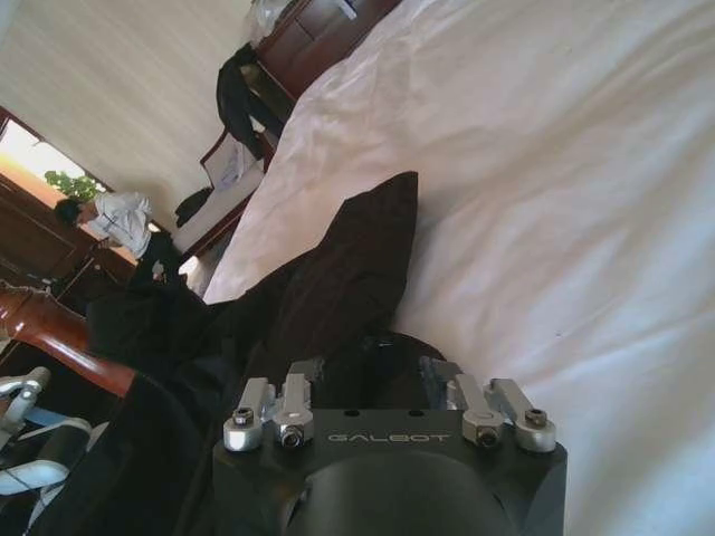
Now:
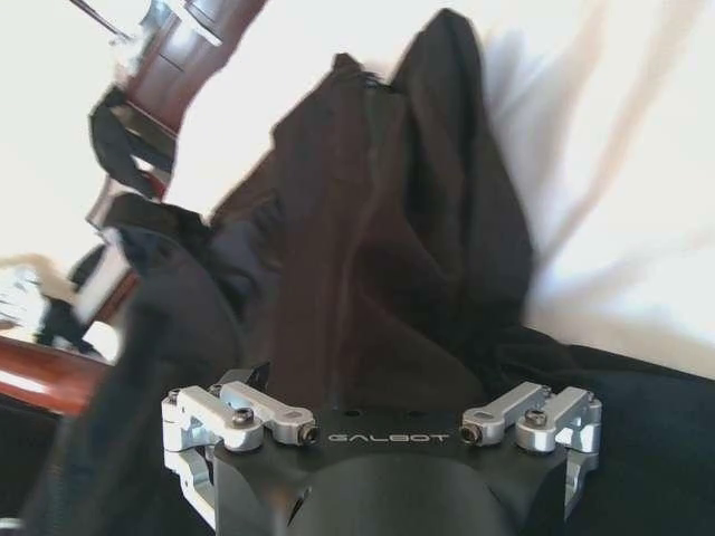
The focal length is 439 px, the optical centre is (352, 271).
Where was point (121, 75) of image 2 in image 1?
[256, 34]
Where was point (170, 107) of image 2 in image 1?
[294, 73]
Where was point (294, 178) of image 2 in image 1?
[328, 316]
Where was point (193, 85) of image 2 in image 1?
[321, 55]
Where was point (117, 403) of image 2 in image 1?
[105, 500]
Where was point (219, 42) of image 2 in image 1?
[355, 17]
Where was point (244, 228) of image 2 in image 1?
[267, 349]
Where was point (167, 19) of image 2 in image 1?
out of view
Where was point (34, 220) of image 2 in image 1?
[157, 152]
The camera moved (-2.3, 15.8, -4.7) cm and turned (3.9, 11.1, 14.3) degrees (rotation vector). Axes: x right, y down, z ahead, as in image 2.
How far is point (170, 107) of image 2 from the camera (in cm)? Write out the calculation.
In image 1: (294, 73)
Lens distortion: small
Corrected for the turn = (294, 73) rotated by (-3.9, -11.1, -14.3) degrees = (162, 129)
Disparity in y = 129 - 107 = 22 px
Pixels from centre = 129 - 271 = -142 px
Depth = (focal length * move down - pixels from centre * move ahead) / disparity = (439 * 15.8 - (-142) * (-4.7)) / 22 = (6936.2 - 667.4) / 22 = 6268.8 / 22 = 284.9 cm
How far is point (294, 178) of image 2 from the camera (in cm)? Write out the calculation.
In image 1: (328, 316)
Lens distortion: small
Corrected for the turn = (328, 316) rotated by (-3.9, -11.1, -14.3) degrees = (257, 363)
Disparity in y = 363 - 178 = 185 px
Pixels from centre = 363 - 271 = 92 px
Depth = (focal length * move down - pixels from centre * move ahead) / disparity = (439 * 15.8 - 92 * (-4.7)) / 185 = (6936.2 - (-432.4)) / 185 = 7368.6 / 185 = 39.8 cm
